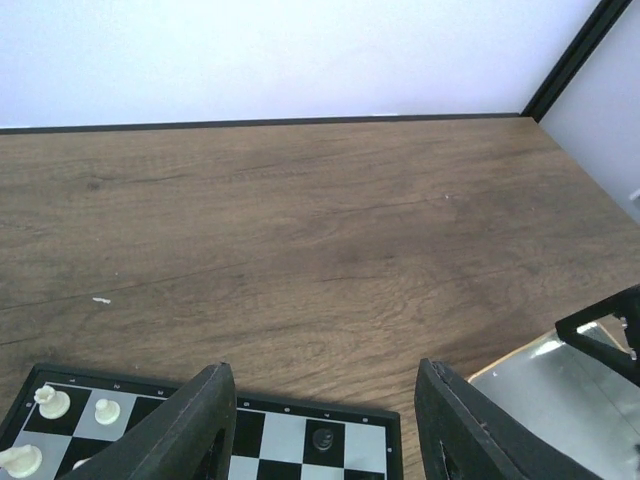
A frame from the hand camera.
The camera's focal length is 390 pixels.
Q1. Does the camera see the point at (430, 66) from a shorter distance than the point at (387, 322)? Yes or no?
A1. No

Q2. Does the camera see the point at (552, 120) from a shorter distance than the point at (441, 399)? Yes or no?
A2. No

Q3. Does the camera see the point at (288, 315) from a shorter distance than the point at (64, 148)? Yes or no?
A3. Yes

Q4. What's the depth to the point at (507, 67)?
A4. I'd estimate 67.3 centimeters.

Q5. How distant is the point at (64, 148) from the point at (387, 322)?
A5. Around 40.9 centimeters.

